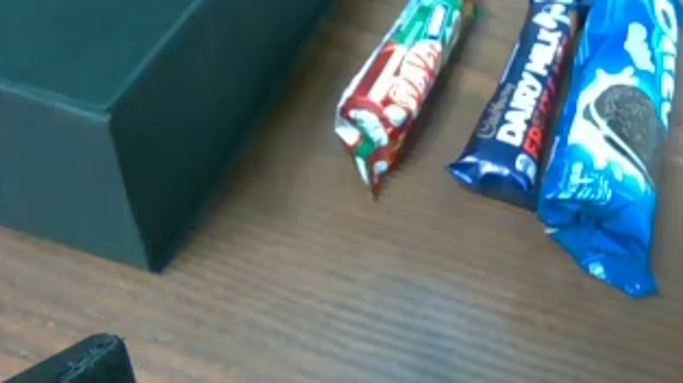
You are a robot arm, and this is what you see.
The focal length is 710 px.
What depth does the camera see point 675,349 at (centimetres)?
About 24.6cm.

Which of these two is further from the camera: point 568,88, point 120,334?
Point 568,88.

Point 18,44 nearer to the lens than point 444,225?
No.

I'd like to know which is nearer the camera: point 194,336 or point 438,27.
Point 194,336.

